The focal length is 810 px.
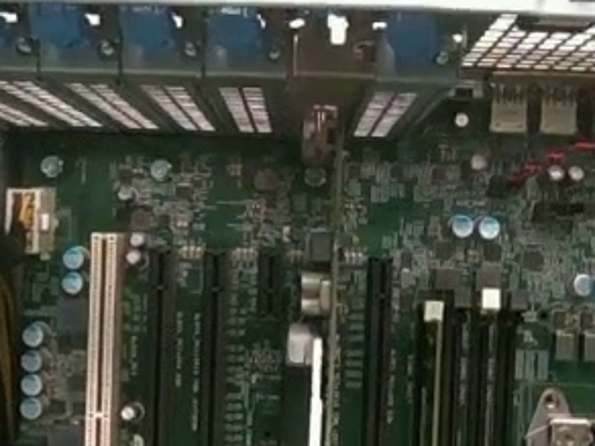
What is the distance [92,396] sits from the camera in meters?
0.288

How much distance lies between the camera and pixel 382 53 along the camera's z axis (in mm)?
195

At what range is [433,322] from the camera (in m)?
0.284

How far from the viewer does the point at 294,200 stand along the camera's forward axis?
0.303 m

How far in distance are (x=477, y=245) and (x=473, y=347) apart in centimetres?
3.8

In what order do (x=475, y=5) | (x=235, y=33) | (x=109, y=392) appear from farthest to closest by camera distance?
(x=109, y=392)
(x=235, y=33)
(x=475, y=5)

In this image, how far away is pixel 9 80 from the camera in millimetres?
210

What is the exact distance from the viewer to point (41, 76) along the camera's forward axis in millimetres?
203

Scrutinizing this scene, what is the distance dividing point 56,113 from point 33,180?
5.1 centimetres

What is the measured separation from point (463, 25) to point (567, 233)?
0.131 m

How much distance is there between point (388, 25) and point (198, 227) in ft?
0.461

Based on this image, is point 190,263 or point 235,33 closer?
point 235,33

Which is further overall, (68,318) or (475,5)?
(68,318)

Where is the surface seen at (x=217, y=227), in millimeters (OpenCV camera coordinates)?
(-30, 2, 303)

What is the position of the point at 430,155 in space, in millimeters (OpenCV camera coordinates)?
(50, -25, 304)

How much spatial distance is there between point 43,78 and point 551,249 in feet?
0.632

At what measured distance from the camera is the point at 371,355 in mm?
295

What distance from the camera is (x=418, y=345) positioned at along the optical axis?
299 millimetres

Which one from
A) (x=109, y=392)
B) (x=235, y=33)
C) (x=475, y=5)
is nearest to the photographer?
(x=475, y=5)

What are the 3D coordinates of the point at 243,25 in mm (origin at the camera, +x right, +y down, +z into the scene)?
(-12, -45, 186)

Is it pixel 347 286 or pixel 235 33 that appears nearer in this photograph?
pixel 235 33

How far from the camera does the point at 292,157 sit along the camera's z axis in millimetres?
304

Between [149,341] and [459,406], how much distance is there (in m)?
0.118
